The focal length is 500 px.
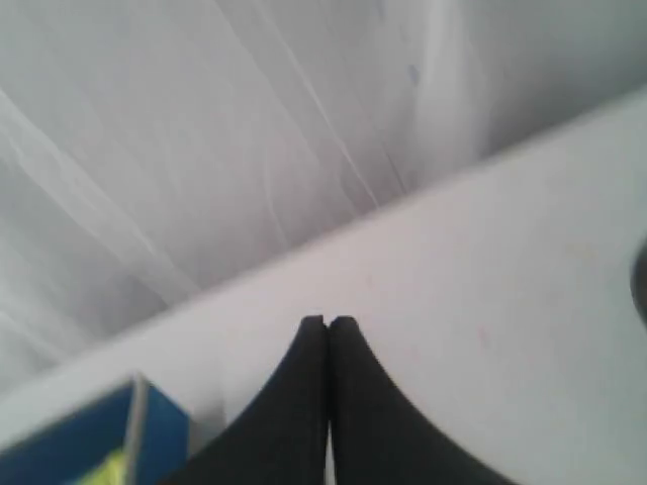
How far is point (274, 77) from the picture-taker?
56.0cm

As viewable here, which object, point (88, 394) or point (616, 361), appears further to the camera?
point (88, 394)

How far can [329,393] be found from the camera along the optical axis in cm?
9.1

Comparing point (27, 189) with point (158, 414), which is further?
point (27, 189)

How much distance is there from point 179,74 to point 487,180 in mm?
378

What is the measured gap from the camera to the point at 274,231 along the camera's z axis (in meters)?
0.66

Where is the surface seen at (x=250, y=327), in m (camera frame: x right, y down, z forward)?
(-0.082, 0.125, 0.575)

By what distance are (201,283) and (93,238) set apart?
146 mm

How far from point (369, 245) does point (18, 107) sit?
1.338 feet

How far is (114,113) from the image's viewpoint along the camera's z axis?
54.1 centimetres

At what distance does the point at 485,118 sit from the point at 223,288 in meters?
0.42

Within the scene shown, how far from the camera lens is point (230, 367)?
1.750ft

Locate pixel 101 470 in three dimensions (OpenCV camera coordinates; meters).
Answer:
(-0.211, 0.241, 0.482)

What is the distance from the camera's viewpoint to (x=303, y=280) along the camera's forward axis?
60.5cm

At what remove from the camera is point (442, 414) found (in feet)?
1.25

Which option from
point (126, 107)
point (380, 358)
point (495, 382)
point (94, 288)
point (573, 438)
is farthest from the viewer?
point (94, 288)

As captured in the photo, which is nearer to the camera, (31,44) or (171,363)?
(31,44)

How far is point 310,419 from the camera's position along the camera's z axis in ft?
0.24

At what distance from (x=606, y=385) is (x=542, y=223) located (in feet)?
0.65

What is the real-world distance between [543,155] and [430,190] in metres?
0.14

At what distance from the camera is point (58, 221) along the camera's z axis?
586 millimetres

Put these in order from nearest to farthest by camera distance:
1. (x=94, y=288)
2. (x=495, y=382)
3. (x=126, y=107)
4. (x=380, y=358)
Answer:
(x=495, y=382) < (x=380, y=358) < (x=126, y=107) < (x=94, y=288)

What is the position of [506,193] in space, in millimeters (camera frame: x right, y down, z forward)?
(213, -30, 573)
